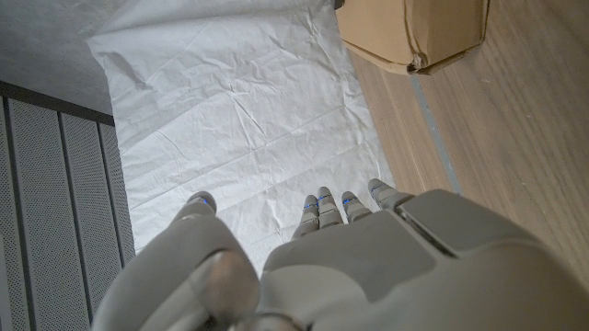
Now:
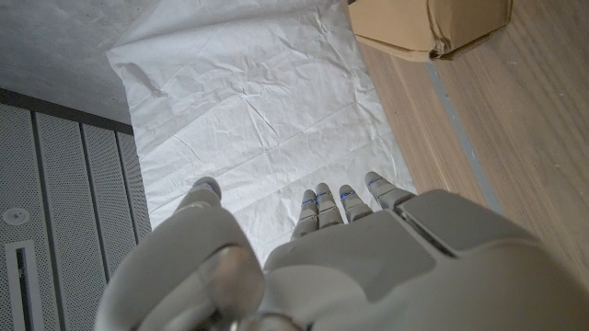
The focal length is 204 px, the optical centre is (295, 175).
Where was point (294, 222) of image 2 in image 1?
[279, 224]
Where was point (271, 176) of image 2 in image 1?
[257, 177]
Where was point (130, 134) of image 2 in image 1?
[112, 126]
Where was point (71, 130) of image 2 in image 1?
[48, 119]
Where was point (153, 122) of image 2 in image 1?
[136, 116]
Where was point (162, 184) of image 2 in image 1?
[144, 180]
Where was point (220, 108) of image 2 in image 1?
[207, 104]
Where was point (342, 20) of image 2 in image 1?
[333, 23]
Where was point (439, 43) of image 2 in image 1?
[416, 58]
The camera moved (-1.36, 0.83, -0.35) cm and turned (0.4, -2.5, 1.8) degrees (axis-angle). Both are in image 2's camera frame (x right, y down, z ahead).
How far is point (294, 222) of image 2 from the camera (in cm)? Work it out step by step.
Match in image 1: (279, 224)
Lens distortion: small
With the camera's turn undone = (279, 224) rotated by (-0.4, 2.5, -1.8) degrees = (289, 226)
Parallax in x = 289 - 294 = -5 px, too small to triangulate
Estimated depth ~ 57.9 cm
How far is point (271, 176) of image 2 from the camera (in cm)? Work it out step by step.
Match in image 1: (257, 177)
Lens distortion: small
With the camera's turn undone = (257, 177) rotated by (-0.4, 2.5, -1.8) degrees = (266, 179)
Parallax in x = 266 - 271 = -5 px, too small to triangulate
Estimated depth ~ 61.3 cm
